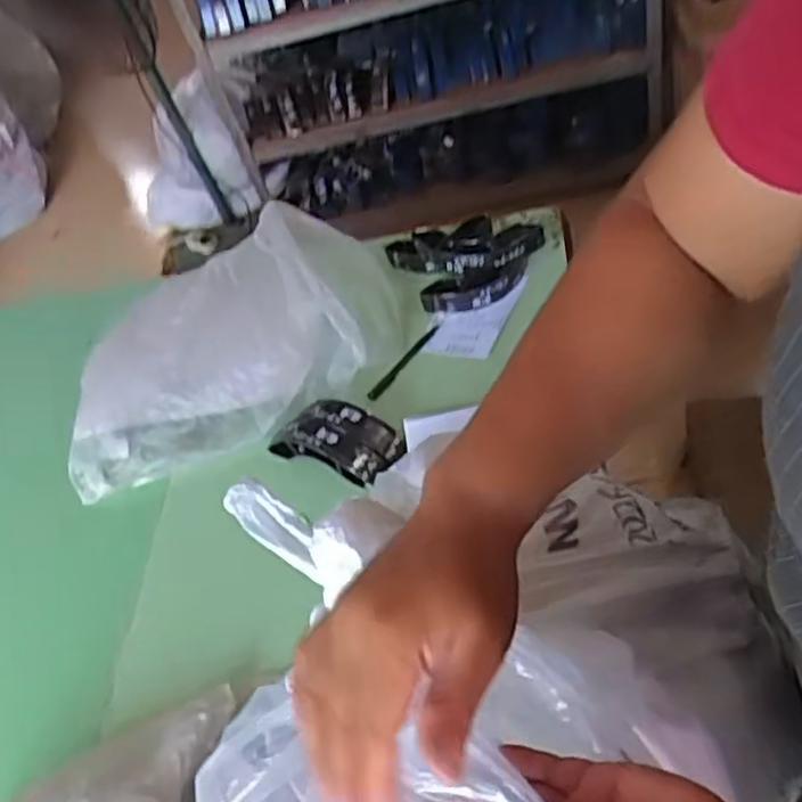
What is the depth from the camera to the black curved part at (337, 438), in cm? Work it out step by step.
Opposite edges: (291, 420), (397, 460)
Physical span parallel to the image plane ~ 13.7 cm
Span in the image = sqrt((397 - 291)**2 + (460 - 420)**2) = 113 px
Focal length ~ 790 px
Distance from the camera = focal length * physical span / span in the image = 790 * 13.7 / 113 = 95.8 cm
